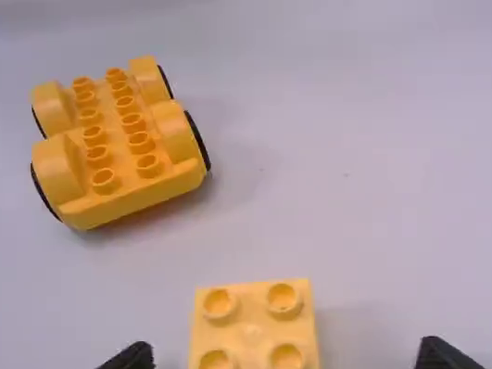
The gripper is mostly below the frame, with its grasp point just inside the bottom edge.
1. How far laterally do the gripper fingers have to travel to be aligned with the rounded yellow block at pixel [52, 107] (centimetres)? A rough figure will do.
10 to the left
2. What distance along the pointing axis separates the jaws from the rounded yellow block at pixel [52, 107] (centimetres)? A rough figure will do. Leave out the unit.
9
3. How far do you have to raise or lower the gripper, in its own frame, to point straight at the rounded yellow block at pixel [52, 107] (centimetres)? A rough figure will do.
5 up
